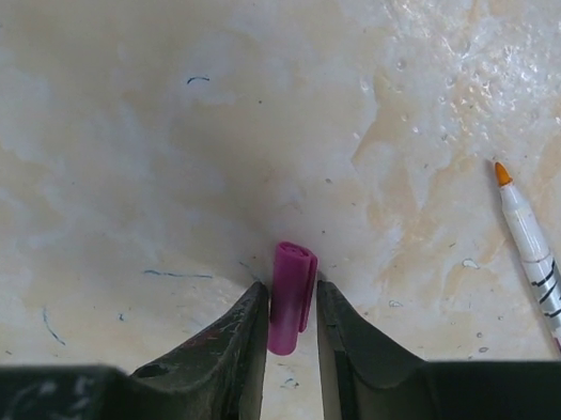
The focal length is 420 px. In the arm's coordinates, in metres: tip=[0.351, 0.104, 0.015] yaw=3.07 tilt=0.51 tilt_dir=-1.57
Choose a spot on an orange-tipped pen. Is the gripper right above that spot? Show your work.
Orange-tipped pen: at (504, 179)
Spot straight below the gripper: (293, 297)
Gap right in the picture: about 0.066 m
Gap up in the picture: about 0.045 m
Picture right, in the arm's axes = (cos(yaw), sin(yaw)) = (cos(3.07), sin(3.07)) = (-0.997, 0.072)
Picture up, in the arm's axes = (-sin(yaw), cos(yaw)) = (-0.072, -0.997)
Move = gap right * picture right + gap up * picture up = 0.066 * (-0.997, 0.072) + 0.045 * (-0.072, -0.997) = (-0.069, -0.040) m
New position = tip + move = (0.351, 0.104) + (-0.069, -0.040) = (0.282, 0.064) m
Length of the move = sqrt((-0.069)^2 + (-0.040)^2) = 0.080 m
Lined up (within 0.02 m)? 0.080 >= 0.02, so no
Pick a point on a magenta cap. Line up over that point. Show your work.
Magenta cap: at (296, 263)
Spot straight below the gripper: (293, 297)
Gap right in the picture: about 0.001 m
Gap up in the picture: about 0.015 m
Picture right, in the arm's axes = (cos(yaw), sin(yaw)) = (cos(3.07), sin(3.07)) = (-0.997, 0.072)
Picture up, in the arm's axes = (-sin(yaw), cos(yaw)) = (-0.072, -0.997)
Move = gap right * picture right + gap up * picture up = 0.001 * (-0.997, 0.072) + 0.015 * (-0.072, -0.997) = (-0.002, -0.015) m
New position = tip + move = (0.351, 0.104) + (-0.002, -0.015) = (0.349, 0.089) m
Length of the move = sqrt((-0.002)^2 + (-0.015)^2) = 0.015 m
Lined up before moving (within 0.02 m)? 0.015 < 0.02, so yes
